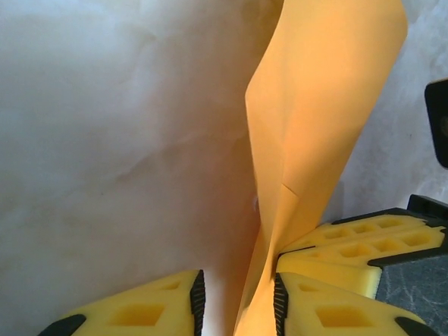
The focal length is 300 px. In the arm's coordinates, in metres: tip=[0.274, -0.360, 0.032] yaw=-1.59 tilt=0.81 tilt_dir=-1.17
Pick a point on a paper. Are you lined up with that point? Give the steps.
Paper: pixel (326, 121)
Where the gripper would land if lowered vertically: (211, 270)
Offset right in the image ≈ 0.057 m
Offset up in the image ≈ 0.052 m
Image right, in the arm's axes = (cos(yaw), sin(yaw)) = (cos(-1.59), sin(-1.59)) = (-0.019, -1.000)
Image up, in the arm's axes = (-sin(yaw), cos(yaw)) = (1.000, -0.019)
Move = offset right * image right + offset up * image up = 0.057 * (-0.019, -1.000) + 0.052 * (1.000, -0.019) = (0.051, -0.058) m
New position = tip + move = (0.274, -0.360) + (0.051, -0.058) = (0.325, -0.418) m
Distance to move = sqrt(0.051^2 + (-0.058)^2) = 0.077 m
Lined up (within 0.02 m)? 0.077 >= 0.02, so no
